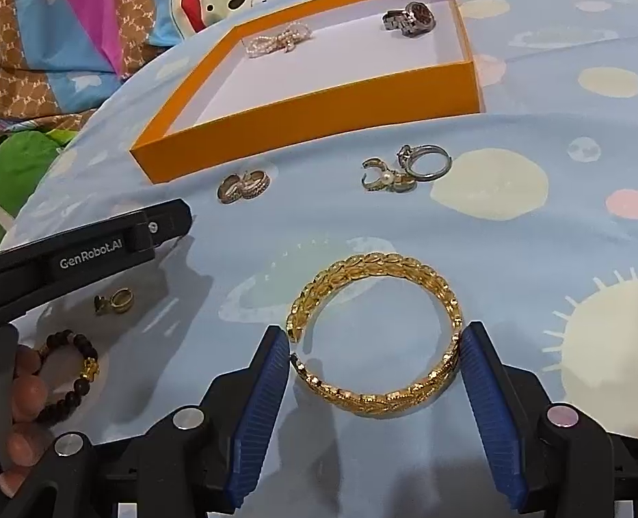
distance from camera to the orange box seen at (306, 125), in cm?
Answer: Maybe 20.8 centimetres.
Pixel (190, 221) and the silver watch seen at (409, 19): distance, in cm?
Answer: Around 20.9 centimetres, point to point.
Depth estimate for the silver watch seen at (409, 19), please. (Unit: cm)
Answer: The camera is 26.7 centimetres from the silver watch seen at (409, 19).
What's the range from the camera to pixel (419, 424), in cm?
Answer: I'd say 11.6 centimetres.
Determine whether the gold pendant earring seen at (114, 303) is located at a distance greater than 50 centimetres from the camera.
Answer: nope
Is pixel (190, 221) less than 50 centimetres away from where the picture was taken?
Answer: yep
